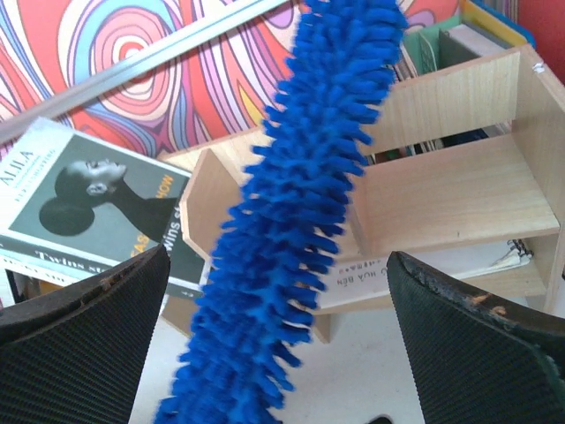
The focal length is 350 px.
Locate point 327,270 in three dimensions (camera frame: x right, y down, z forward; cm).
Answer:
(2.9, 3.5, 22.3)

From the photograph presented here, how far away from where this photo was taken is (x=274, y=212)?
231mm

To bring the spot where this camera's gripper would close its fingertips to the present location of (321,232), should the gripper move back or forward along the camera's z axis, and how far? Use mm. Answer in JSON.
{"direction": "forward", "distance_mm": 75}

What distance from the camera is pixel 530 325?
0.233 feet

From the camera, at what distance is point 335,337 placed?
61.4 cm

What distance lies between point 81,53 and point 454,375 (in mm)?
786

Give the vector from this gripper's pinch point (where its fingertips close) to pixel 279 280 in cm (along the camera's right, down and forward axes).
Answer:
(0.0, 2.3, 6.9)

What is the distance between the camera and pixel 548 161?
0.33 m

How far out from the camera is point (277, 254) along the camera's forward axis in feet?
0.73

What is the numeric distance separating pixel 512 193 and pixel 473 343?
13.87 inches

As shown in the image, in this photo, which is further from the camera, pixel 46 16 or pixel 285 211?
pixel 46 16

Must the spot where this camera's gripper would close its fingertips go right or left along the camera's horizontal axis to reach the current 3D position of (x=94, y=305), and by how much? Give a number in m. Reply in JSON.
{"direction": "left", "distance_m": 0.047}

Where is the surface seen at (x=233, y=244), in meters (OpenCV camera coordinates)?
(-0.033, 0.020, 0.242)

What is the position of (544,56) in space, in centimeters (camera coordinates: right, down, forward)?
(37.7, -22.8, 49.8)

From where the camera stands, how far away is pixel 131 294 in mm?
112

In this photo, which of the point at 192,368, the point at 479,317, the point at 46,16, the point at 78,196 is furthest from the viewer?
the point at 46,16

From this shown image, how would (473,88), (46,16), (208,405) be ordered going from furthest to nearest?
(46,16)
(473,88)
(208,405)

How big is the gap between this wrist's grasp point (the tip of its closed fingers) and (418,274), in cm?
5.7

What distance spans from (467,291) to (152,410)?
73.4 centimetres

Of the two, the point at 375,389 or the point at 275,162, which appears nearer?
the point at 275,162

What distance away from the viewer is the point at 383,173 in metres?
0.46

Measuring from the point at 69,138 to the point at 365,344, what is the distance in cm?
54.2

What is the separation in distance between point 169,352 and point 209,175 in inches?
18.13

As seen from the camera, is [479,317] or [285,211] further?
[285,211]

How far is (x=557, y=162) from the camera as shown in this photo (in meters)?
0.31

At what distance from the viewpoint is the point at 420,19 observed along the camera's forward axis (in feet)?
2.06

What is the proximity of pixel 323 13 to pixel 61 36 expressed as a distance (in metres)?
0.61
